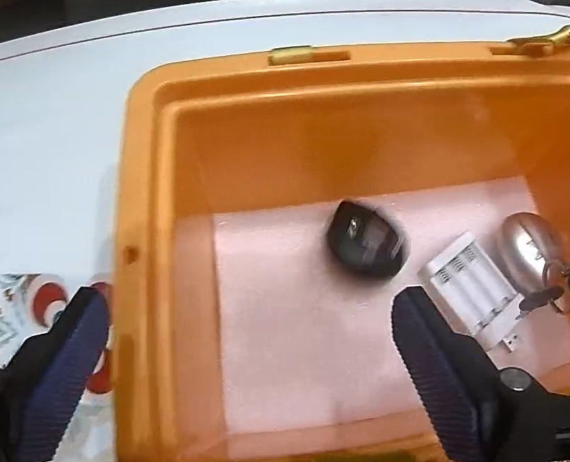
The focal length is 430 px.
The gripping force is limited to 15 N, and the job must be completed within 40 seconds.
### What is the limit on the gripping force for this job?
The gripping force is limited to 15 N.

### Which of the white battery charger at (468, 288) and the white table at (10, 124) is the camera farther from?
white table

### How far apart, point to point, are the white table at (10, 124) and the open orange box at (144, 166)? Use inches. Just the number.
11.7

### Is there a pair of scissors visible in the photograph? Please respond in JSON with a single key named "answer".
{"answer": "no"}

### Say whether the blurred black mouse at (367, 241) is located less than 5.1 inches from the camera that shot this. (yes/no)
no

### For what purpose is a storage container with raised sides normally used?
It is normally used to hold and organise items.

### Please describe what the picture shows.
The picture shows an open orange container on a white surface, holding a dark rounded object, a white slotted device and a shiny silvery object, with dark gripper fingers in the foreground.

